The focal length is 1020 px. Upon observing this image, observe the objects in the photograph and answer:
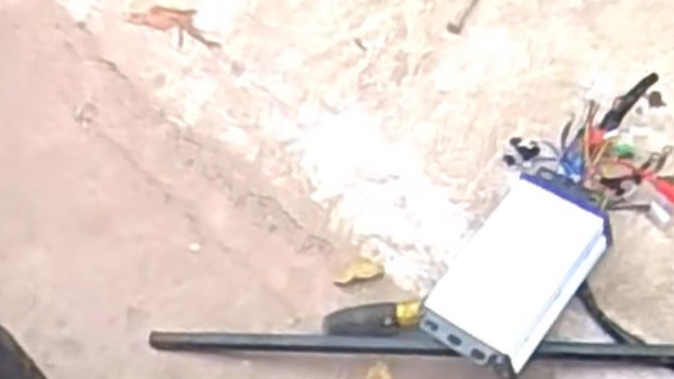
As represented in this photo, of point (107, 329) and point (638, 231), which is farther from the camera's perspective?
point (107, 329)

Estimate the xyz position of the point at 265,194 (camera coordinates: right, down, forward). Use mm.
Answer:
(-71, 5, 1056)

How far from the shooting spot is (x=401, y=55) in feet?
3.519

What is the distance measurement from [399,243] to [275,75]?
272 millimetres

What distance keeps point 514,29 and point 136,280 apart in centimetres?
45.7

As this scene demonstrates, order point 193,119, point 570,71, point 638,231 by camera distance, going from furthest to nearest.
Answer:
point 193,119, point 570,71, point 638,231

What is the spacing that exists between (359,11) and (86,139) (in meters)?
0.336

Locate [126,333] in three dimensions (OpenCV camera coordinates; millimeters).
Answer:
(-193, 134, 986)

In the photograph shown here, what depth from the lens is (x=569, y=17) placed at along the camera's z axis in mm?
1036

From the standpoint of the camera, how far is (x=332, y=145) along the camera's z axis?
1.050 metres

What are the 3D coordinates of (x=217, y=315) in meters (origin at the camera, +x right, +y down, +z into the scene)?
(-0.109, 0.117, 0.977)

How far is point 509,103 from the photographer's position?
3.269 ft

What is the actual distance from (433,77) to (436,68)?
1.1 cm

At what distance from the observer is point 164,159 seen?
1121 millimetres

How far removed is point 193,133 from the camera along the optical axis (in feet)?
3.728

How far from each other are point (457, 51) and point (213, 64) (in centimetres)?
29.0

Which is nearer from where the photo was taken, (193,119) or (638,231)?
(638,231)

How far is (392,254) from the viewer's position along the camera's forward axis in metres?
0.965

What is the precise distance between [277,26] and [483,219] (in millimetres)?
391

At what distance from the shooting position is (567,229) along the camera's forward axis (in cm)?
82.9

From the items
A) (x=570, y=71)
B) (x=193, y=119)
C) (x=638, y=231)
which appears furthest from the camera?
(x=193, y=119)

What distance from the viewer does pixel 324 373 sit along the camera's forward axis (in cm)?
91.7

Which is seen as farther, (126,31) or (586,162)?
(126,31)
